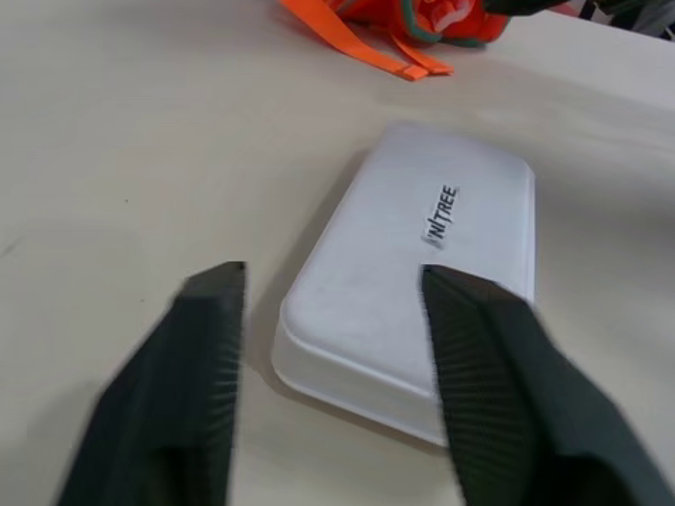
Query: Does the camera see the point at [446, 215] at a greater distance than the point at [457, 286]? Answer yes or no.
Result: Yes
Query: Camera distance of the point at [293, 333]?
Result: 16.6 cm.
Query: Estimate how far from the lens the point at [457, 252] is.
Result: The point at [457, 252] sits about 21.4 cm away.
